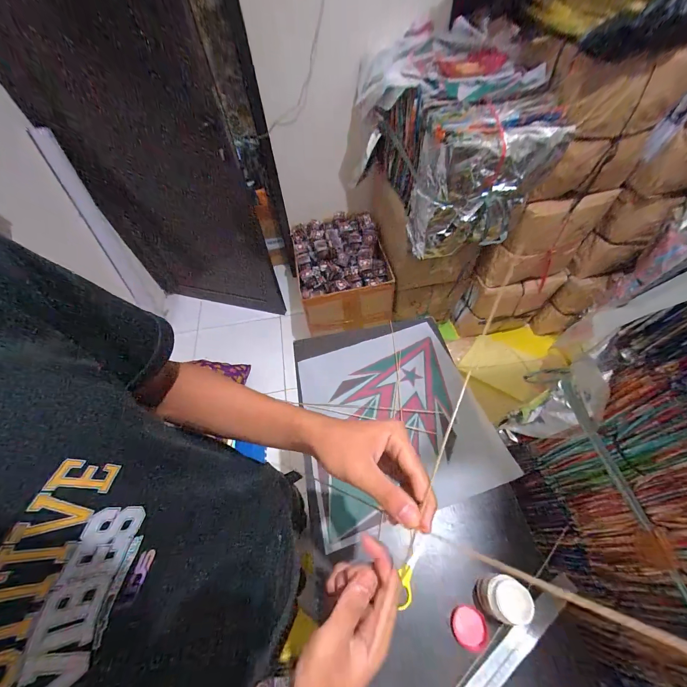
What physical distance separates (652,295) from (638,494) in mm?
309

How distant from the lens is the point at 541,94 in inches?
34.22

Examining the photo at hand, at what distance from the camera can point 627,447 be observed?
0.45 metres

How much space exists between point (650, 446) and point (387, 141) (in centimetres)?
133.6

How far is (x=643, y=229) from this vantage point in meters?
1.14

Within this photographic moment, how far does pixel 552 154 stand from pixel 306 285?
97.9cm

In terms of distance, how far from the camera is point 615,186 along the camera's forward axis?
1.05 metres

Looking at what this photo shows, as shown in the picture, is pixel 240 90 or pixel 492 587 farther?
pixel 240 90

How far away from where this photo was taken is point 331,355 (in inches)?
30.84

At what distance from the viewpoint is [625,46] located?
0.70 m

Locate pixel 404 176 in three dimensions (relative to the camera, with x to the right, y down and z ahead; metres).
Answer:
(0.228, -0.622, 1.095)

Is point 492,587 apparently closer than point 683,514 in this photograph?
No

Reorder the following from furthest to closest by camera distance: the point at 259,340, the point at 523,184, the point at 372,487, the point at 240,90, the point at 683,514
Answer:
the point at 259,340 > the point at 240,90 > the point at 523,184 > the point at 683,514 > the point at 372,487

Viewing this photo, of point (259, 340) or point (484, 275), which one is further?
point (259, 340)

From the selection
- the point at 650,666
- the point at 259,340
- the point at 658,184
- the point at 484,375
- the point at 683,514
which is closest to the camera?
the point at 683,514

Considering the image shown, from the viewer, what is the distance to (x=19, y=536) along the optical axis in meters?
0.14

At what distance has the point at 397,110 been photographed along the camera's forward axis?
1.05 m

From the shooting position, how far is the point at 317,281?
1.37 meters

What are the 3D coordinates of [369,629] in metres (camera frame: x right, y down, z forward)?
(0.022, 0.244, 0.251)

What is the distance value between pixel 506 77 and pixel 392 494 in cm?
116.7

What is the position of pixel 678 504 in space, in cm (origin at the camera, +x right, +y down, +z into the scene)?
(43.8, 21.1, 38.4)

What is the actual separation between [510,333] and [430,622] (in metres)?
1.58

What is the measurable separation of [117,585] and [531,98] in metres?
1.29
